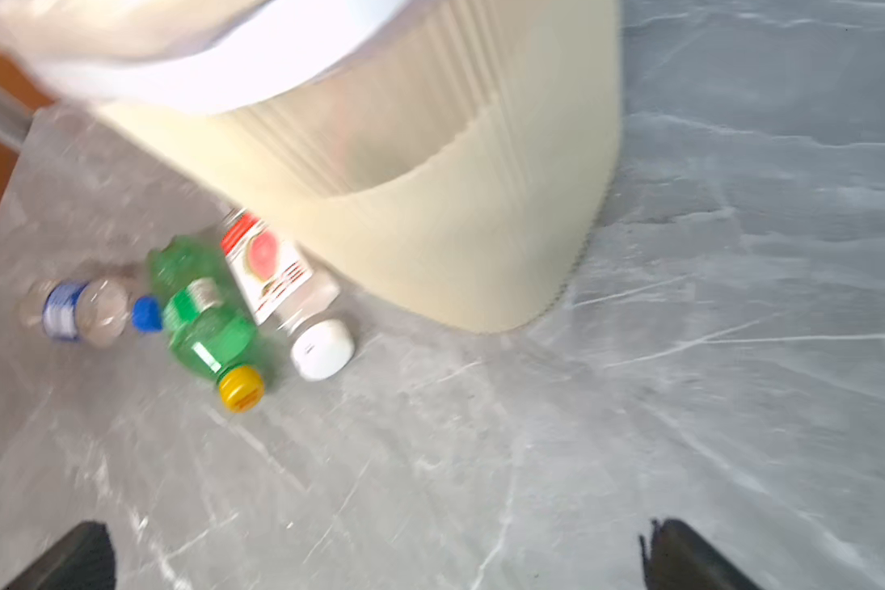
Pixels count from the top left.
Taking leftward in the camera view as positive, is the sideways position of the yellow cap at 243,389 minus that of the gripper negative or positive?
positive
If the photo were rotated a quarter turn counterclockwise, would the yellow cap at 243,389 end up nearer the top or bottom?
bottom
